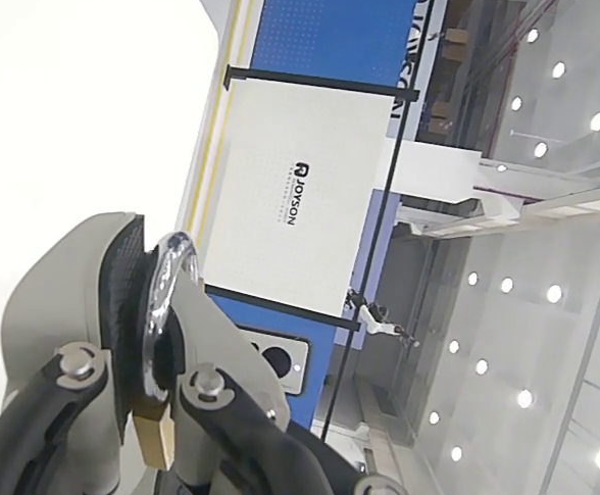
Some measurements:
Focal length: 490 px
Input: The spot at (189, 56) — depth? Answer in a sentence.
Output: The distance from the camera to the spot at (189, 56) comes out to 55 centimetres.
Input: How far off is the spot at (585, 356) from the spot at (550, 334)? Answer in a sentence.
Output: The actual distance between the spot at (550, 334) and the spot at (585, 356) is close to 46 centimetres.
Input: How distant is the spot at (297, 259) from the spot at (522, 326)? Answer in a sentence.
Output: A straight line from the spot at (522, 326) to the spot at (297, 259) would be 338 centimetres long.
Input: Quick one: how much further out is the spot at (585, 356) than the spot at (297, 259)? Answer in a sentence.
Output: The spot at (585, 356) is farther from the camera than the spot at (297, 259) by 165 centimetres.
